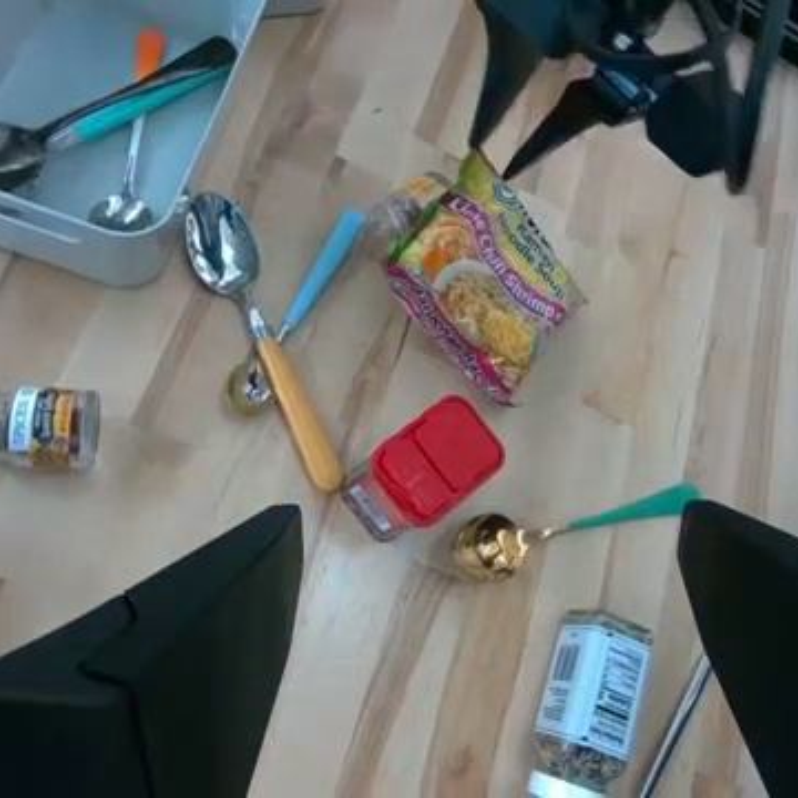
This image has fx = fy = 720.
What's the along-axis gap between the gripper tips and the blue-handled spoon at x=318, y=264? about 14.2 in
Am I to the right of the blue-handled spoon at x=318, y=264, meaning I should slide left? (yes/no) yes
